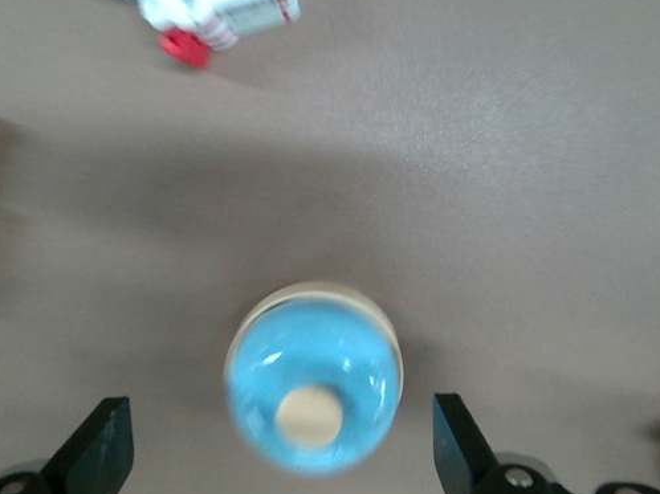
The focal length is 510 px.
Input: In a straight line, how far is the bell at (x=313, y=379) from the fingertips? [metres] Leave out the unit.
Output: 0.016
